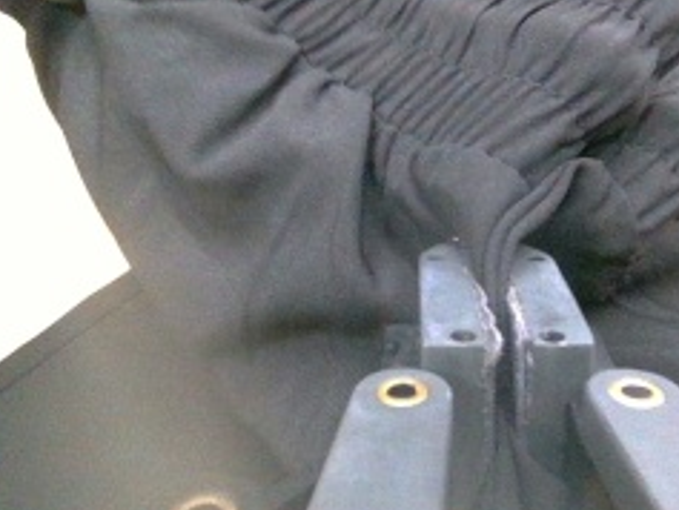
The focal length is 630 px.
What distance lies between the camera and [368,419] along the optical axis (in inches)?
2.61

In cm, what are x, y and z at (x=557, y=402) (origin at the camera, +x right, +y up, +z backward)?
(2.8, -1.9, -7.8)

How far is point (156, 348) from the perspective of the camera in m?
0.25

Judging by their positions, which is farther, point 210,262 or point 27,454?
point 27,454

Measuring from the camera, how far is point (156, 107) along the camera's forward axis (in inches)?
6.48

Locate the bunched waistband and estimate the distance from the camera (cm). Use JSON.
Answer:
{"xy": [494, 41], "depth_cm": 14.4}

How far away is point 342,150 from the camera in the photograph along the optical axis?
0.15m

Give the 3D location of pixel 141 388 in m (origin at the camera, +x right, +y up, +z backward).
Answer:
(-0.073, -0.050, -0.248)

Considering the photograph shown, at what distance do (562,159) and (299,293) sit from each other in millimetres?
63

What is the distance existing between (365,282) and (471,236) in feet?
0.10

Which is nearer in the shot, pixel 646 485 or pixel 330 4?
pixel 646 485

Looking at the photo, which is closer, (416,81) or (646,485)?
(646,485)

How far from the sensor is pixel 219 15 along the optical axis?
0.17 meters

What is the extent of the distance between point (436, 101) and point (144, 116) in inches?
2.94

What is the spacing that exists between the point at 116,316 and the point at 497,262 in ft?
0.67

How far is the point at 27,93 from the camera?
382 mm

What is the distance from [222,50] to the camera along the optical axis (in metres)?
0.17

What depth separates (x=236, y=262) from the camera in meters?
0.15
